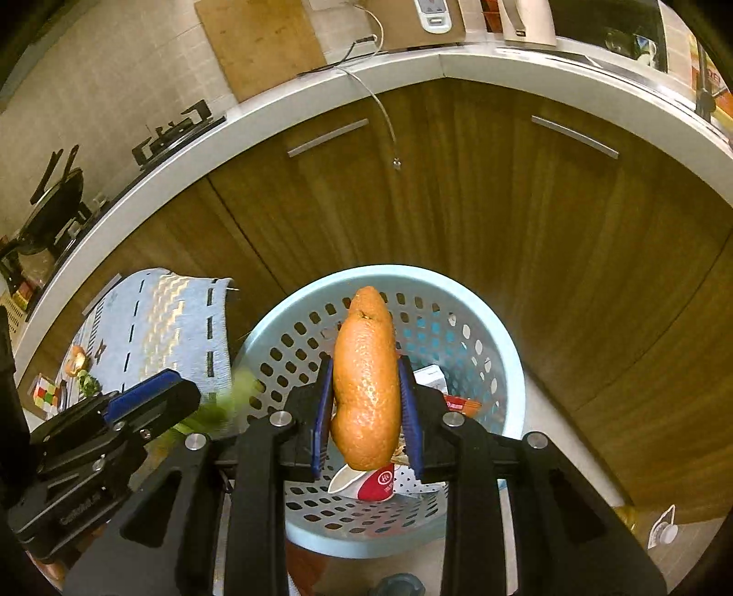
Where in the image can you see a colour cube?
[46, 394]

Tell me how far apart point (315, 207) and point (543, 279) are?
46.9cm

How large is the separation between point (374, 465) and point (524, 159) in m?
0.48

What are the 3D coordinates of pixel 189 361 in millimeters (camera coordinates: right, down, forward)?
(-150, 53, 204)

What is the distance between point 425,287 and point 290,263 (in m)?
0.34

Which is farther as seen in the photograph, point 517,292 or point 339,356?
point 517,292

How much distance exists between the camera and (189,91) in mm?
584

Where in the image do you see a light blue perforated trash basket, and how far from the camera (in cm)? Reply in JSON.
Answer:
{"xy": [509, 347], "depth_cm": 20.1}

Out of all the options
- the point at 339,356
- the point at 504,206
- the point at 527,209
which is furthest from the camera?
the point at 504,206

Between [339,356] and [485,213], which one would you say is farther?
[485,213]

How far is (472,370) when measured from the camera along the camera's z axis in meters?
0.28

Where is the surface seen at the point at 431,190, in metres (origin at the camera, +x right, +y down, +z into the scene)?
(0.145, -0.236, 0.576)

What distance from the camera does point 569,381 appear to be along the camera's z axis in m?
0.54

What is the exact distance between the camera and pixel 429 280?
0.871 feet

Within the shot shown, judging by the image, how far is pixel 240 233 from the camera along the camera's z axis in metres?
0.45

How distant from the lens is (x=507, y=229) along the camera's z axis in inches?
20.60

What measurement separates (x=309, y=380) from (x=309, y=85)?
42.1cm

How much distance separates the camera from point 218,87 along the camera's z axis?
0.62 m

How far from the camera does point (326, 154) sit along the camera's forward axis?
16.78 inches
